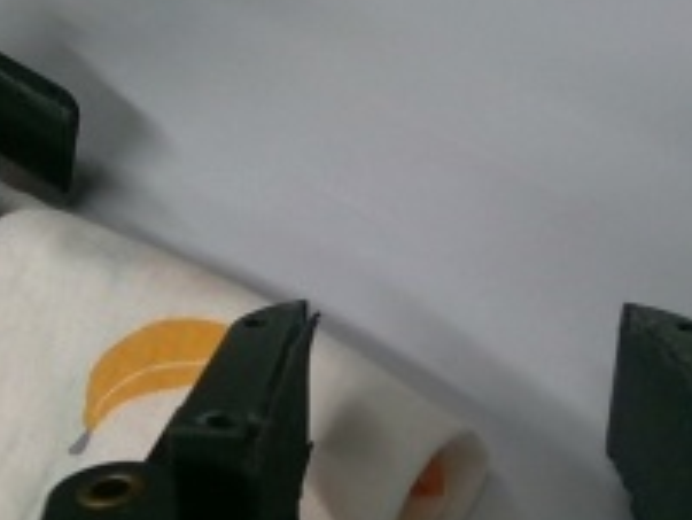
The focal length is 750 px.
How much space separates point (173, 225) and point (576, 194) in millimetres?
93

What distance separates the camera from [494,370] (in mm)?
122

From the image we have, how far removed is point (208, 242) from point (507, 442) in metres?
0.084

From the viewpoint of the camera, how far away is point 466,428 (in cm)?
10.7

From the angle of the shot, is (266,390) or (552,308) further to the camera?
(552,308)

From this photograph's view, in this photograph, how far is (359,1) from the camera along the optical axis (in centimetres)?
19.2

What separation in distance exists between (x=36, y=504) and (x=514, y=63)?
4.97 inches

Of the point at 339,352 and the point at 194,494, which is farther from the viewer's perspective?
the point at 339,352

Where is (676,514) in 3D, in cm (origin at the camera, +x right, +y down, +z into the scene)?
(3.4, 2.6, 7.3)

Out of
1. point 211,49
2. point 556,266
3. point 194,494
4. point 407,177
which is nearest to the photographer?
point 194,494

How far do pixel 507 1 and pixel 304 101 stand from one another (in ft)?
0.168

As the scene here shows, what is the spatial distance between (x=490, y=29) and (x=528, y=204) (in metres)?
0.050

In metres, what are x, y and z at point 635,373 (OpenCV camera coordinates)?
(0.034, 0.013, 0.084)

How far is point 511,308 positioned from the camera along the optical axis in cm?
12.7

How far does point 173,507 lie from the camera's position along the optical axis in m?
0.064

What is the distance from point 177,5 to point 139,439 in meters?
0.147

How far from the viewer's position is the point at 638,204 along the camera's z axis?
0.127 metres

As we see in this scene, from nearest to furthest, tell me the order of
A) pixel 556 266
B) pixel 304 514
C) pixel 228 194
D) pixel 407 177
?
pixel 304 514 < pixel 556 266 < pixel 407 177 < pixel 228 194

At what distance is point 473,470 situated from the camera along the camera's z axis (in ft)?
0.370

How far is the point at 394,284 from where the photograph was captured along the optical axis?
0.461 ft

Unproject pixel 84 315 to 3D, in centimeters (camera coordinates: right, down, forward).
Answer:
(-5.0, 1.1, 14.6)

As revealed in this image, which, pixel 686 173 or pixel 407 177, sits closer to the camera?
pixel 686 173

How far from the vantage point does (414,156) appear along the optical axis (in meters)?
0.155
